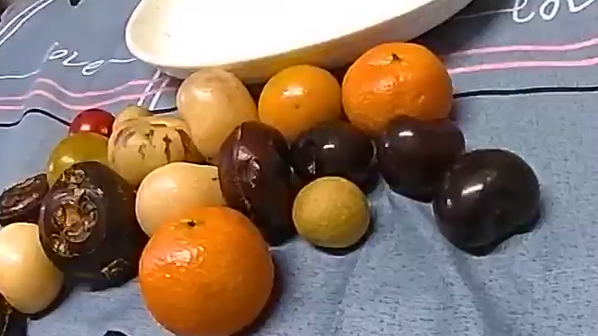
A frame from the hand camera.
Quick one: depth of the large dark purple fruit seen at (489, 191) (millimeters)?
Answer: 176
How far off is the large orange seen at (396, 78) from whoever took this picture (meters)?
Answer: 0.217
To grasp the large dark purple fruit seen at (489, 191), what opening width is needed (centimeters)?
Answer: 3.5
